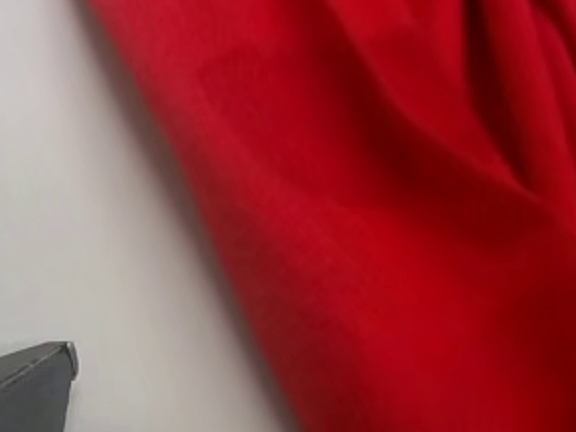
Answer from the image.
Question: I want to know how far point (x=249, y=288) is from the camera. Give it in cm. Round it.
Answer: 11 cm

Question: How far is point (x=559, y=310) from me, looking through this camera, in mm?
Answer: 112 mm

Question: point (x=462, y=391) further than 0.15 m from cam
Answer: Nope

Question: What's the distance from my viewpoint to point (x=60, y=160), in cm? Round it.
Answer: 13 cm

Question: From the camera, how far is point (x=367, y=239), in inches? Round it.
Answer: 4 in

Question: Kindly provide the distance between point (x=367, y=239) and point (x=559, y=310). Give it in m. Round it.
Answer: 0.03 m

